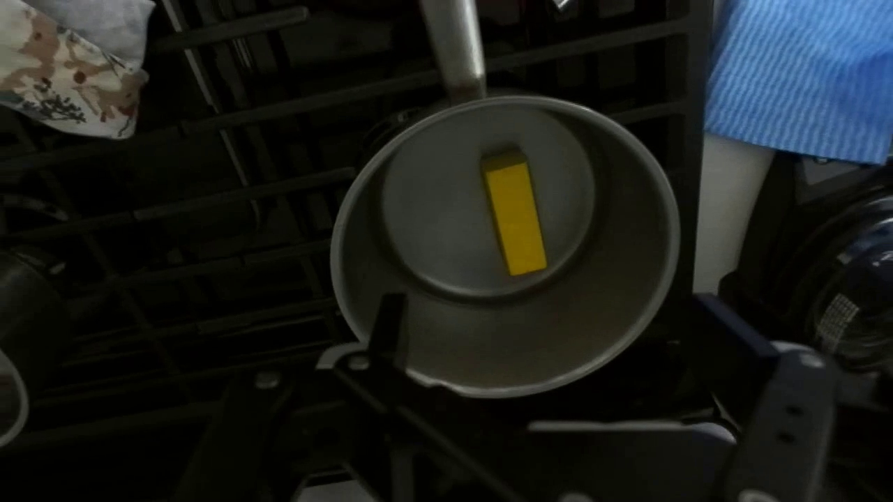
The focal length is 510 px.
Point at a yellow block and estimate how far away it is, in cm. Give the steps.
Pixel: (516, 214)
Edges: (502, 153), (526, 273)
Size in the image = sqrt((526 - 502)^2 + (273 - 153)^2) = 122 px
True size ≈ 8.4 cm
Distance from the camera = focal length * true size / size in the image = 510 * 8.4 / 122 = 35.1 cm
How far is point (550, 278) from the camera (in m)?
0.39
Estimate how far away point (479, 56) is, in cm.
23.4
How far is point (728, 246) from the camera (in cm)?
43.5
